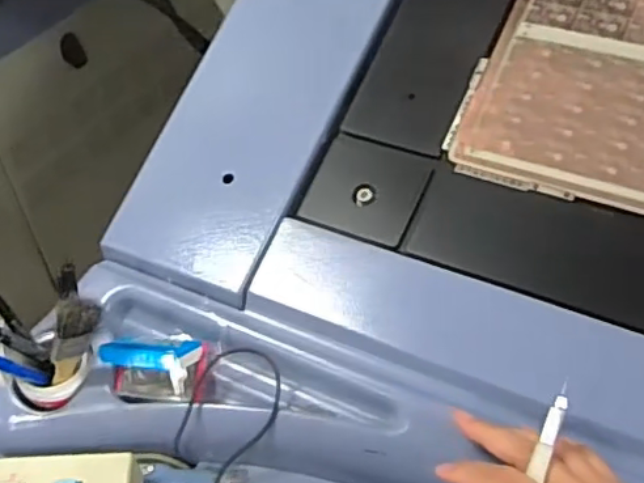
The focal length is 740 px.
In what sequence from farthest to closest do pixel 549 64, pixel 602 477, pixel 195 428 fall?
pixel 549 64 > pixel 195 428 > pixel 602 477

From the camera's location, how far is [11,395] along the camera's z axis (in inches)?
19.97

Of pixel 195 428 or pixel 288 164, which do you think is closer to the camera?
pixel 195 428

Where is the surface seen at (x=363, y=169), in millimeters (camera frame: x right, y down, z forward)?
(29, -50, 544)

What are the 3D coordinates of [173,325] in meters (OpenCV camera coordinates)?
(-0.108, 0.061, 0.528)

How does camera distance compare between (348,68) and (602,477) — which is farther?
(348,68)

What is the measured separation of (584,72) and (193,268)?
0.303 meters

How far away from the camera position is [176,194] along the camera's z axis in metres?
0.564

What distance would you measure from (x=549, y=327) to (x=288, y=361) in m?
0.172

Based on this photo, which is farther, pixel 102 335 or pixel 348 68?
pixel 348 68

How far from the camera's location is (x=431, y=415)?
46.2 centimetres

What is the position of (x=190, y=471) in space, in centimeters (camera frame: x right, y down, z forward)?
(-9.4, 16.4, 50.8)

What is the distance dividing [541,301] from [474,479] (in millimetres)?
141

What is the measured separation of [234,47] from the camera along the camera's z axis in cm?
60.3

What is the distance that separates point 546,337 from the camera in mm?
487

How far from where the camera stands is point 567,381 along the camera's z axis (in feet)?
1.556

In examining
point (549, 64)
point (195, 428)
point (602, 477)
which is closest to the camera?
point (602, 477)

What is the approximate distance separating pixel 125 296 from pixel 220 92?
0.177 meters

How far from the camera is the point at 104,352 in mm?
483

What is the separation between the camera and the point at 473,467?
39.4 centimetres

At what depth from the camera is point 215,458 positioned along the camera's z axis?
0.513 m

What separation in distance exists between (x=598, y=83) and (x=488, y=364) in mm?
205

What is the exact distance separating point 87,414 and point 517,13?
421mm
